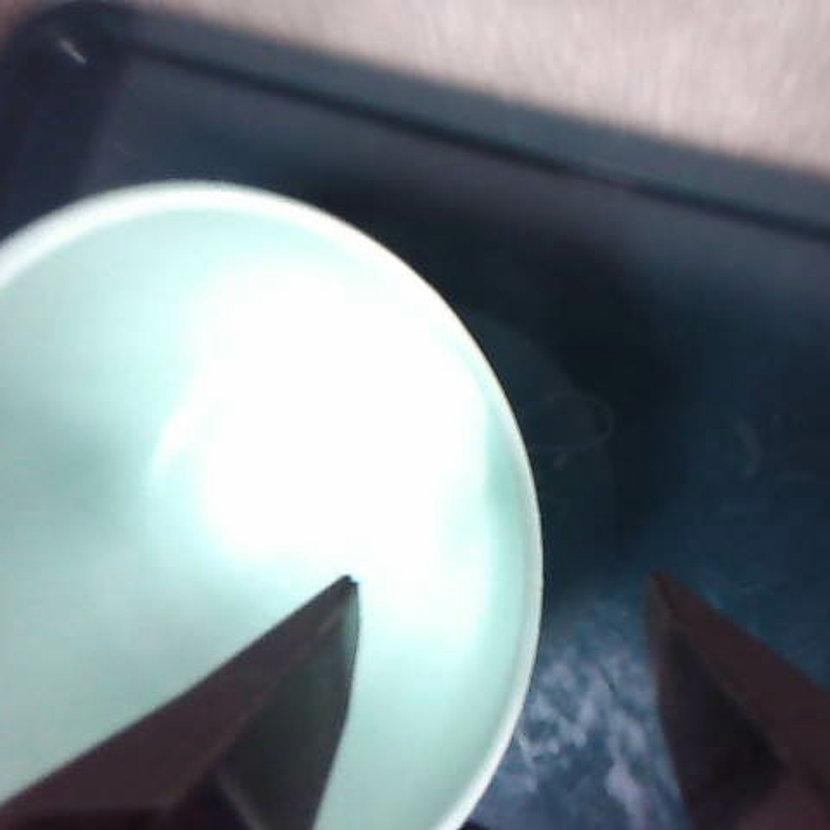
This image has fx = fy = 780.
Determine the left-right offset of the bowl @ (191, 467) from the fingertips.
left: 7.0 centimetres
Where along the depth axis is the bowl @ (191, 467), counting from the camera?
17.6 centimetres
